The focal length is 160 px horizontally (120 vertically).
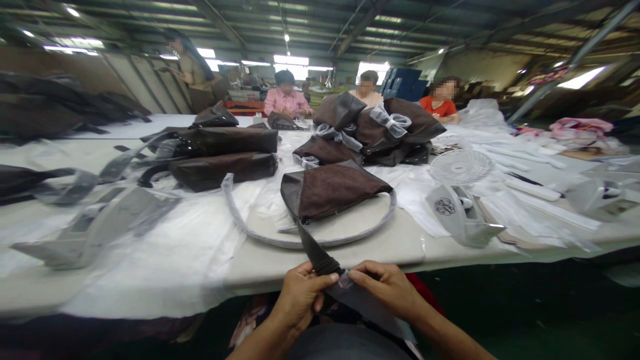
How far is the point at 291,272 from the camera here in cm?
27.1

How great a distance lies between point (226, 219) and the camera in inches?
16.42

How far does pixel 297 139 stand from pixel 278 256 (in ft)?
2.944

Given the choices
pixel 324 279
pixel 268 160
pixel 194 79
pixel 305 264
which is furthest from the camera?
pixel 194 79

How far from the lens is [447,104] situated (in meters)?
1.636

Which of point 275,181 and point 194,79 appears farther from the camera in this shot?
point 194,79

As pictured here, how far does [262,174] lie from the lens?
57.9 cm

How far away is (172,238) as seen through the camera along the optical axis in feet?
1.167

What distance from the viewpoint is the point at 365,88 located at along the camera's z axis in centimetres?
146.4

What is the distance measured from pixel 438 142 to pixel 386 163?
0.458 meters

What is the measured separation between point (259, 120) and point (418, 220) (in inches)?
53.86

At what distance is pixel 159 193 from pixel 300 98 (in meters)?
1.638

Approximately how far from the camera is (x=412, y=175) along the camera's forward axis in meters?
0.686

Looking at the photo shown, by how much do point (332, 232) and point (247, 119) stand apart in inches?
50.17

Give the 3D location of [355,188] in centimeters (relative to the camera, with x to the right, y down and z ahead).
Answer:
(10.2, 3.9, 46.0)

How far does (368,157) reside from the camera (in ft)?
2.276

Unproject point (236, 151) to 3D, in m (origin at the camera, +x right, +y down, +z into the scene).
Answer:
(-0.314, -0.136, 0.582)

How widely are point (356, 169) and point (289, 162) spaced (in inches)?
12.98

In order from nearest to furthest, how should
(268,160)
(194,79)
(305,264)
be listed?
(305,264) → (268,160) → (194,79)

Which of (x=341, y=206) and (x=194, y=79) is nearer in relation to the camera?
(x=341, y=206)

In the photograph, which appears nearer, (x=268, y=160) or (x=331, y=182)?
(x=331, y=182)

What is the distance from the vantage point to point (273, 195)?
52.9cm

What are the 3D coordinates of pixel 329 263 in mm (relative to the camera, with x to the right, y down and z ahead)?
(16, 205, 284)
